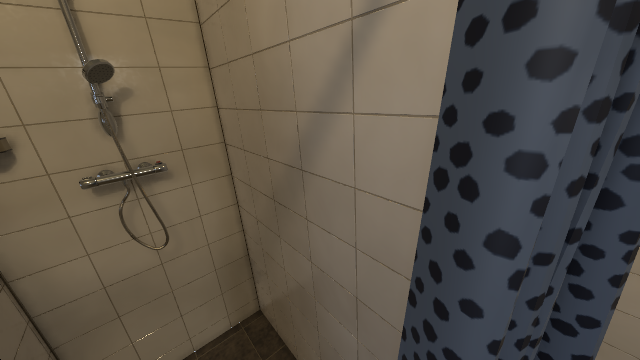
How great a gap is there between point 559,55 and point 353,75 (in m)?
0.434

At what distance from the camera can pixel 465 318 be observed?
251 mm

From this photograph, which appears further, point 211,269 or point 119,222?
point 211,269

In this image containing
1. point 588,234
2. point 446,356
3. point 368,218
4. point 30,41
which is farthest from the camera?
point 30,41

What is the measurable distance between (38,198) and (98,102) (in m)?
0.476

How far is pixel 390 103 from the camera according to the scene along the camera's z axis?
0.506 metres

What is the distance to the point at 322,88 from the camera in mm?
652

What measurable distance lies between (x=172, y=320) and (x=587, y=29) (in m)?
1.929

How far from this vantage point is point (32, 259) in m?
1.012

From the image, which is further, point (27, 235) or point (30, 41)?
point (27, 235)

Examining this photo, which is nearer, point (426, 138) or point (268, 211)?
point (426, 138)

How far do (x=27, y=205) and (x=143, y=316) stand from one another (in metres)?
0.784

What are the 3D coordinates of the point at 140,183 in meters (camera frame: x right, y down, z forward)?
(-0.891, 0.017, 1.191)

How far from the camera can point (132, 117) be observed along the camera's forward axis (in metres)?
1.113

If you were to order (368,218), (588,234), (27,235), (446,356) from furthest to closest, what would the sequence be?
(27,235) > (368,218) > (588,234) > (446,356)

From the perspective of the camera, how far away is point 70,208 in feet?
3.445

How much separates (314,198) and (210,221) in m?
0.921

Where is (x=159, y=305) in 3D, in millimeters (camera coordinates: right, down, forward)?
(-926, 724, 1384)

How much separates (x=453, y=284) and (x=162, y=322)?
1.741m

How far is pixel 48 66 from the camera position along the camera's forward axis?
91.9cm

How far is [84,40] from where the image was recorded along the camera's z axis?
96.2cm

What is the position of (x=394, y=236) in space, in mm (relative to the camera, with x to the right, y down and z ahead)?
(186, 141, 600)

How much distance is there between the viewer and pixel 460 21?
23.4cm
